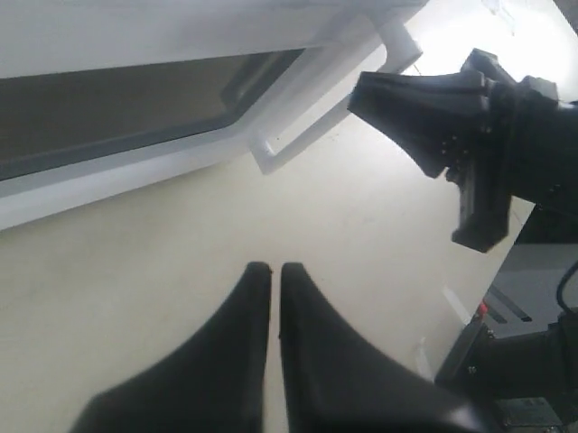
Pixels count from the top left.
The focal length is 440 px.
3D distance between the surface at (197, 207) and the surface at (347, 253) (m) = 0.19
camera proximity the surface at (71, 352) vs the surface at (461, 329) = surface at (71, 352)
depth at the surface at (367, 205) (m) = 0.57
viewer distance to the surface at (197, 207) (m) = 0.43
the surface at (526, 137) depth from viewpoint (m) = 0.26
est. distance the surface at (73, 307) to the surface at (71, 352) (m) = 0.03
